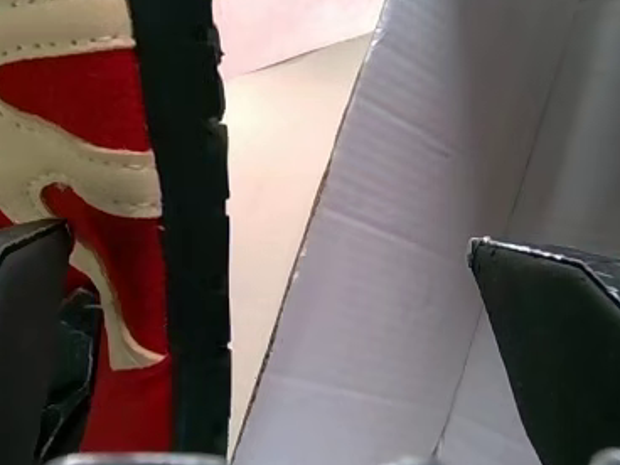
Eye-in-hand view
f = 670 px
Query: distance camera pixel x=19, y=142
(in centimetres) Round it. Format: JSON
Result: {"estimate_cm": 10}
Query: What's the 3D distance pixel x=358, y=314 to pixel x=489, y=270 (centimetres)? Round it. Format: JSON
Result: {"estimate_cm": 10}
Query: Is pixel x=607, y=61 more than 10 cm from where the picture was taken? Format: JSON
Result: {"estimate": true}
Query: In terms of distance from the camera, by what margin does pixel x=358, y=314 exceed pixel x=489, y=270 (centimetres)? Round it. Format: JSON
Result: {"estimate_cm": 10}
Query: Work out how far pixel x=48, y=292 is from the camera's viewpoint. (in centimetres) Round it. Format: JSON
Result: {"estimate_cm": 9}
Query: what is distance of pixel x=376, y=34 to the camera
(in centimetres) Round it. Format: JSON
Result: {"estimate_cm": 19}
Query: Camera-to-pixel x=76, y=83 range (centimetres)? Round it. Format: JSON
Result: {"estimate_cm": 9}
